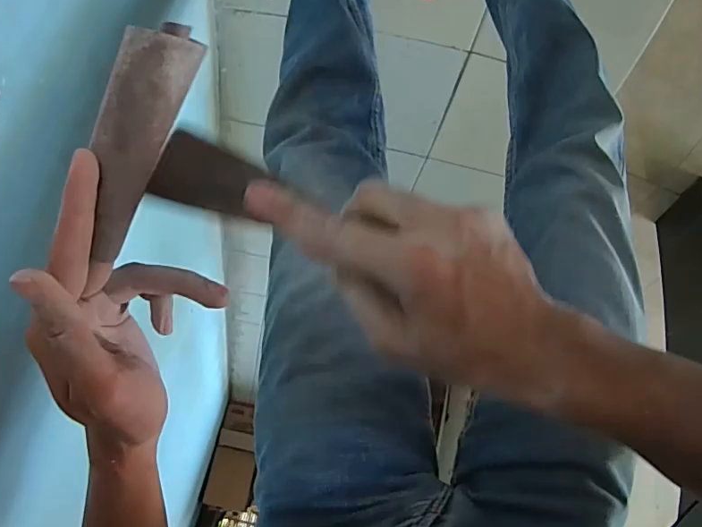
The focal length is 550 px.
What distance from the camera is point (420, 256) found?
0.23 meters

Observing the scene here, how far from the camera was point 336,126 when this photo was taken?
0.56 metres

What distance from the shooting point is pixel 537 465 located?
1.319 feet

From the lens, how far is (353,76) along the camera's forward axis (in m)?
0.59

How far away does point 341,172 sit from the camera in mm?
520

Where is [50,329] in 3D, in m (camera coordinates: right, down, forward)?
(-0.116, 0.027, 0.192)

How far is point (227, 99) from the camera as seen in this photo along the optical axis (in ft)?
3.60

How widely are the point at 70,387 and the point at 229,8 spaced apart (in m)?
0.84

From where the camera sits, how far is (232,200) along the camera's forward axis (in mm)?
251

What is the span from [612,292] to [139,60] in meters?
0.41

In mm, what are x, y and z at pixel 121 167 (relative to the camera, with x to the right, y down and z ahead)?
(-92, -40, 208)

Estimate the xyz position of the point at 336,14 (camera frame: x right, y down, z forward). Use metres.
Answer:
(-0.003, -0.295, 0.614)

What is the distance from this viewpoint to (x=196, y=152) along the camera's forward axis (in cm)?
24.9

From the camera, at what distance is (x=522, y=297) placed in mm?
245
